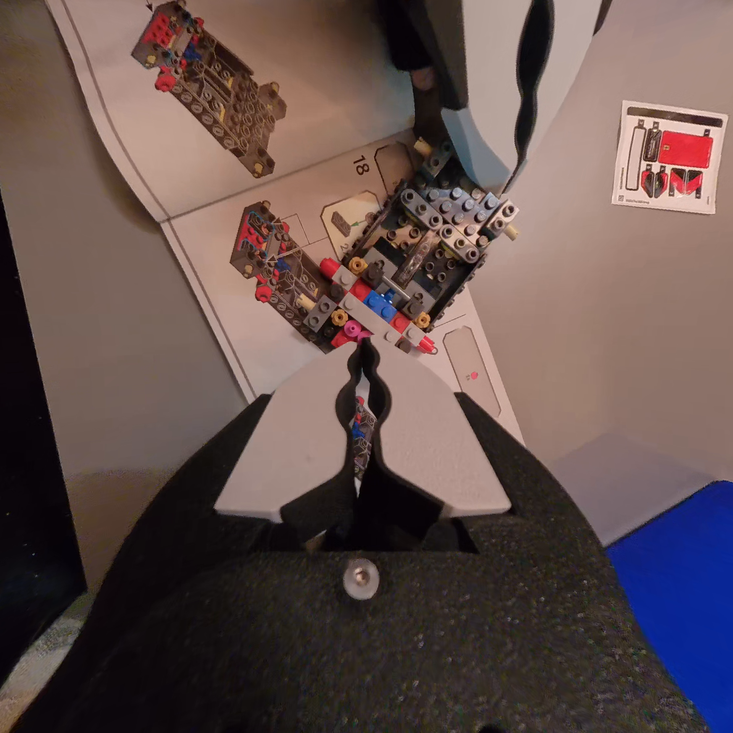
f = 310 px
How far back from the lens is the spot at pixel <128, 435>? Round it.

It's roughly 15 cm from the lens.

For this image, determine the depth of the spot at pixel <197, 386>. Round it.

The camera is 15 cm from the spot at pixel <197, 386>.

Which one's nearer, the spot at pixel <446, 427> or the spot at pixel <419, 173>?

I'd say the spot at pixel <446, 427>.

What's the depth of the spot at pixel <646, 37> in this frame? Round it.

16 cm or so.

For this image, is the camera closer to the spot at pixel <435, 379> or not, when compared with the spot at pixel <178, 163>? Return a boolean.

True

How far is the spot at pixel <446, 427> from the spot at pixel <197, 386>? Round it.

About 13 cm.

